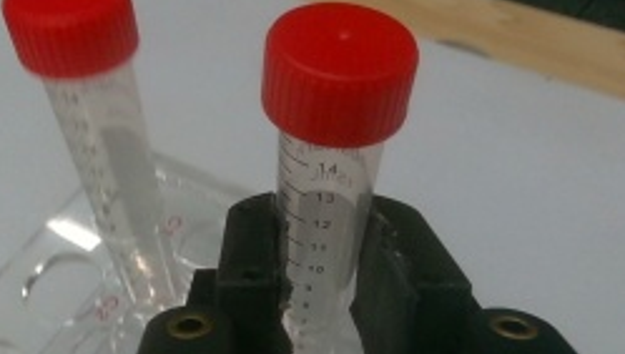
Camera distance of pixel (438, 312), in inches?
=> 2.9 inches.
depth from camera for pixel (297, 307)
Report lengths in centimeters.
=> 9.3 centimeters.
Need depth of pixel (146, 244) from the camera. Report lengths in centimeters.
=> 10.5 centimeters.
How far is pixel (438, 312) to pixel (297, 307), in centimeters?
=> 2.8 centimeters.
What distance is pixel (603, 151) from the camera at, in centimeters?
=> 25.7 centimeters.
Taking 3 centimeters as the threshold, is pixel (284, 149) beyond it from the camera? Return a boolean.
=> True
